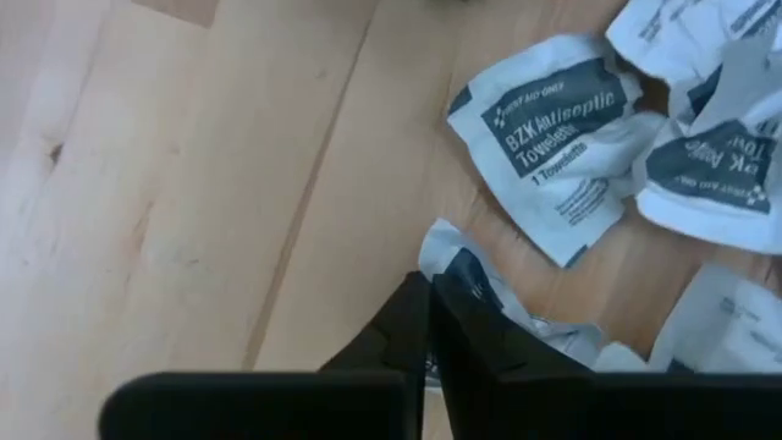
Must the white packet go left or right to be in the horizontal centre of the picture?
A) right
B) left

B) left

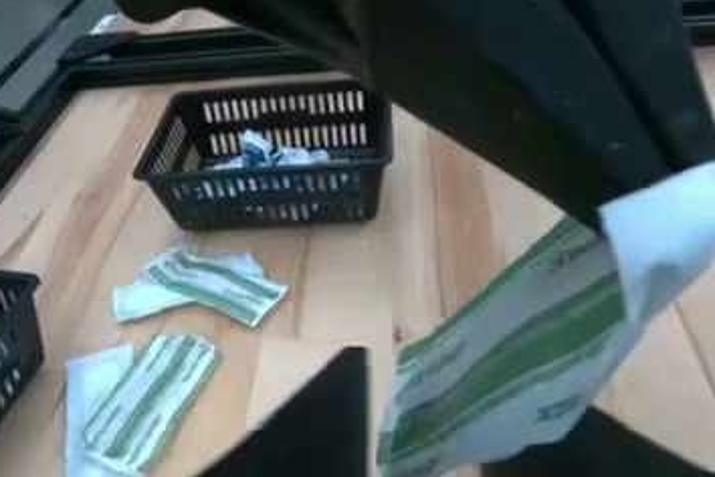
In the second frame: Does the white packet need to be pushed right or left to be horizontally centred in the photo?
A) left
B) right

B) right

